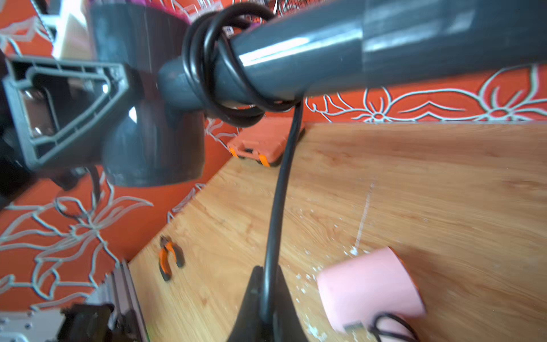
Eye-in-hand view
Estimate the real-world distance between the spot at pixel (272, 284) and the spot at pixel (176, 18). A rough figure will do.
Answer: 16 cm
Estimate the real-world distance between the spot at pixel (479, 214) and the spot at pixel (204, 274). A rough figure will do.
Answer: 53 cm
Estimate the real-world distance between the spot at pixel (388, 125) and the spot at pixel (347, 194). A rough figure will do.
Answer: 25 cm
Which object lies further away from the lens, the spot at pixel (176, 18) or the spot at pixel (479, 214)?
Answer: the spot at pixel (479, 214)
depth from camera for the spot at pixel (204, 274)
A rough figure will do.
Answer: 45 cm
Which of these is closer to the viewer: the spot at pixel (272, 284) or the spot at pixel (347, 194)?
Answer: the spot at pixel (272, 284)
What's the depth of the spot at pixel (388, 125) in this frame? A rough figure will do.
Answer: 53 cm
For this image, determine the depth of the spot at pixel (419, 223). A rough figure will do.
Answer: 33 cm
